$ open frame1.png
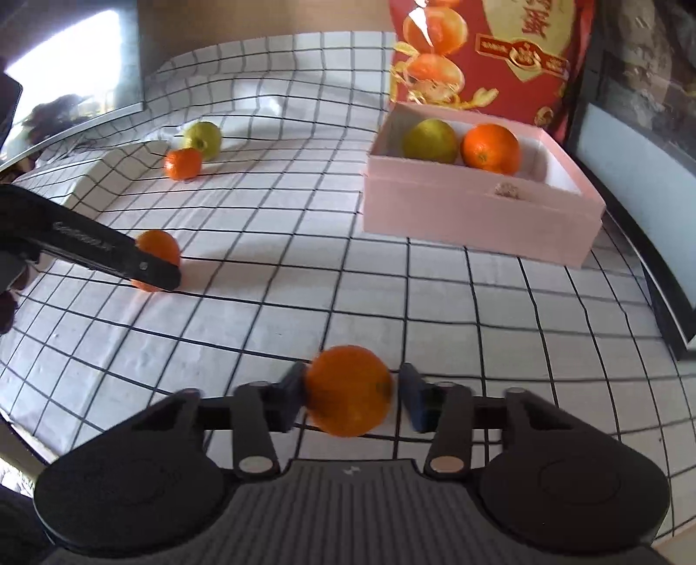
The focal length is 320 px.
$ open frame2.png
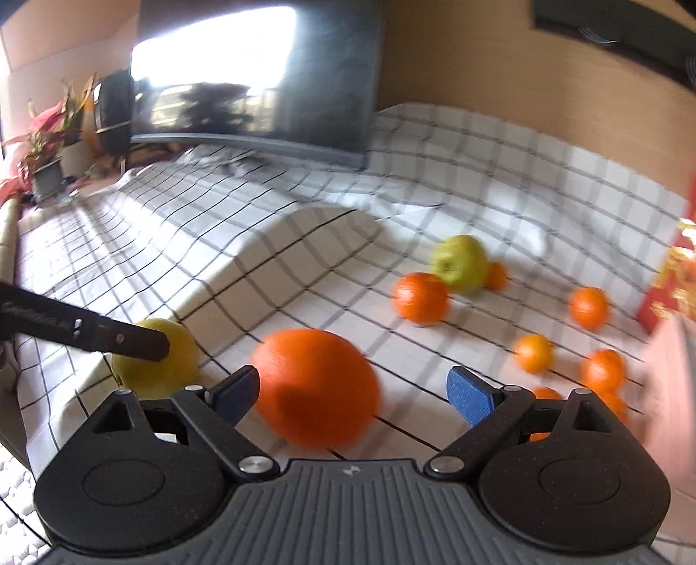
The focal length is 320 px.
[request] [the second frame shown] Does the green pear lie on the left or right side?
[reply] Right.
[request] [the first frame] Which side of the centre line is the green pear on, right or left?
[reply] Left.
